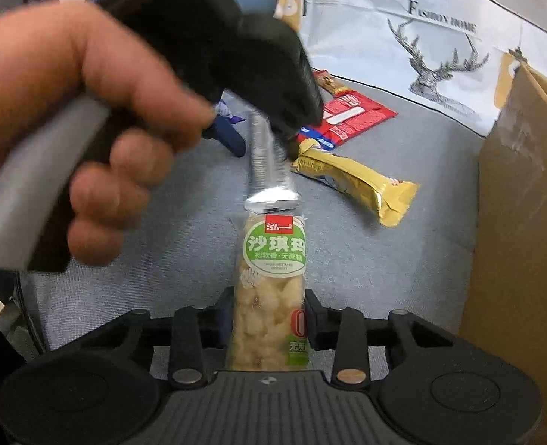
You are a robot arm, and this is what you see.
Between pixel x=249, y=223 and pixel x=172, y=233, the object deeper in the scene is pixel x=172, y=233.
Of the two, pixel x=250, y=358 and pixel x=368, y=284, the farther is pixel x=368, y=284.
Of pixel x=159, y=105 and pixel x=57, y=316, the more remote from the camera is pixel x=57, y=316.
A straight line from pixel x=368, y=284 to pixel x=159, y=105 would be 0.159m long.
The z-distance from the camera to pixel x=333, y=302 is 0.168m.
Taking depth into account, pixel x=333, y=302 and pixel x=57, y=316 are 0.196m apart.
